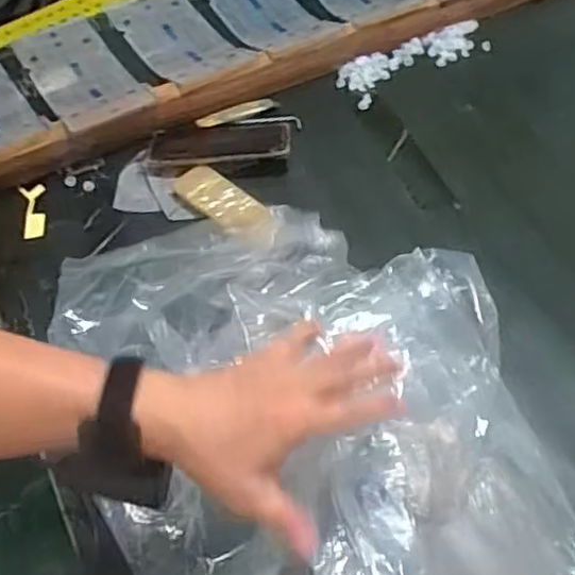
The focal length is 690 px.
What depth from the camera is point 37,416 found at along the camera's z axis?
41.0 centimetres

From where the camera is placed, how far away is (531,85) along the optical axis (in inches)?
32.36

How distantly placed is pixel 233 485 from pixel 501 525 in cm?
24.1

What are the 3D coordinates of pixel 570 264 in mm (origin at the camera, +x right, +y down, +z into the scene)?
(287, -24, 689)

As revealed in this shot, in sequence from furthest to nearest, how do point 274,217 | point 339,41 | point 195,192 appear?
point 339,41
point 195,192
point 274,217

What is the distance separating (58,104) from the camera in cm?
81.6

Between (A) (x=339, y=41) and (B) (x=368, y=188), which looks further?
(A) (x=339, y=41)

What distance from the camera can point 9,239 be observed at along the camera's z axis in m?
0.768

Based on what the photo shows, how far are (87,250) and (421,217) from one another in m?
0.361

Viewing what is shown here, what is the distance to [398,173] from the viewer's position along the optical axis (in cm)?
76.7

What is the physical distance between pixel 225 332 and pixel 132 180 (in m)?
0.266

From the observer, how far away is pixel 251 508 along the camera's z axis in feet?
1.401

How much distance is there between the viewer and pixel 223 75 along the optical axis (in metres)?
0.821

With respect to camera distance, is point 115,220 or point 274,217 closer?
point 274,217

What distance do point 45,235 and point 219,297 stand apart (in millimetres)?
276

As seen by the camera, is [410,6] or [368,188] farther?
[410,6]

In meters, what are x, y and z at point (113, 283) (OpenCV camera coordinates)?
(-0.165, -0.004, 0.674)

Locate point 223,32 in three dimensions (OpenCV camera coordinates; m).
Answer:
(-0.081, -0.329, 0.898)

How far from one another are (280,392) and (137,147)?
47.3 cm

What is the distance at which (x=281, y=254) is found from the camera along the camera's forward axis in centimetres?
58.3

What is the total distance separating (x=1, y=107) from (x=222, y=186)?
1.010 feet

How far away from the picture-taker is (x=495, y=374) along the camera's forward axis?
603 millimetres

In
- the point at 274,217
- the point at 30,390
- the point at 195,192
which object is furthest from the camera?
the point at 195,192
